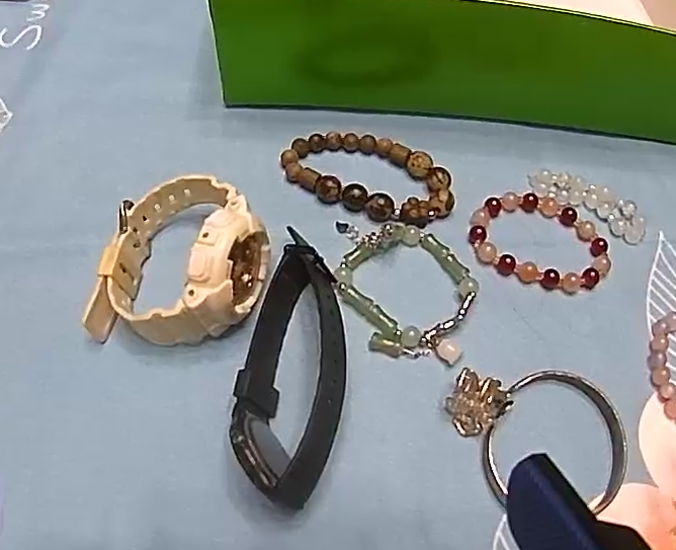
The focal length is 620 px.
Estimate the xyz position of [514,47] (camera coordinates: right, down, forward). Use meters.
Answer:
(0.081, -0.100, 0.257)

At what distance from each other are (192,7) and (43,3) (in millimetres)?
104

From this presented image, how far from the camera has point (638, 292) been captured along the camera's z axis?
0.852ft

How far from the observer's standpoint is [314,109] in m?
0.30

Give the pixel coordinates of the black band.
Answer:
[289, 369]

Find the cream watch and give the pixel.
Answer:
(183,270)

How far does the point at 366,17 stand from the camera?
0.812ft

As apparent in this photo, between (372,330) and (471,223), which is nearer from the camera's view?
(372,330)

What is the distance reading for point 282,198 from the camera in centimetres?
27.2

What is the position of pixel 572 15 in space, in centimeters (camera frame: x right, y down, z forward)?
(10.4, -11.0, 23.8)

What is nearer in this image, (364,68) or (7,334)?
(7,334)

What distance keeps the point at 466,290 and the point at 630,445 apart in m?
0.09

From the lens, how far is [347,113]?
298mm

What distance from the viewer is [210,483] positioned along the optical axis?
209 millimetres

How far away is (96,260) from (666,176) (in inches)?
11.24

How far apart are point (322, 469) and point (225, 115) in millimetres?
178

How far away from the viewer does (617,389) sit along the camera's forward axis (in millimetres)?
237

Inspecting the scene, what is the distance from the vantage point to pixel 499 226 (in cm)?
27.2

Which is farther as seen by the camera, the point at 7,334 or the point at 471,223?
the point at 471,223
